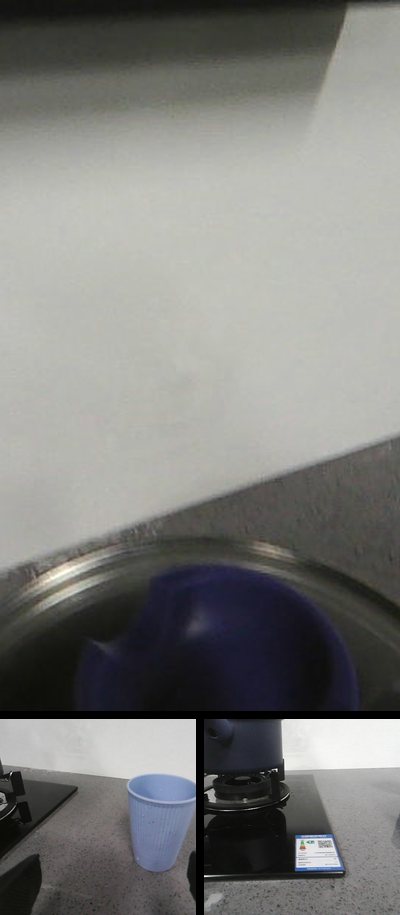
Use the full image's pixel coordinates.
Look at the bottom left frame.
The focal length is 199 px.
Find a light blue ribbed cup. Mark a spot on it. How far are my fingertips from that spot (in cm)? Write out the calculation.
Where the fingertips would meet: at (117, 866), depth ≈ 11.7 cm
Light blue ribbed cup: at (163, 821), depth ≈ 19.9 cm
Ahead = object depth - fingertip depth = 19.9 - 11.7 = 8.2 cm
Right of the fingertips ≈ 4.7 cm
Down from the fingertips ≈ -2.3 cm
Straight-line distance = sqrt(ahead^2 + right^2 + down^2) = sqrt(8.2^2 + 4.7^2 + (-2.3)^2) = 9.7 cm
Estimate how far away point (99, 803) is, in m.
0.417
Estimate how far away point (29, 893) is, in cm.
9.9
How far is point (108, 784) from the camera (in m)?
0.499
